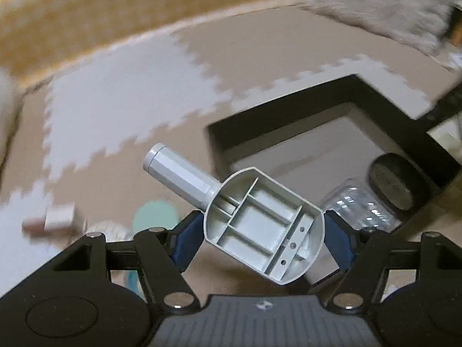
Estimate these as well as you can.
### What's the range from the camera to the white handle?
roughly 5.7 in

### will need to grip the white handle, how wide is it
roughly 0.7 in

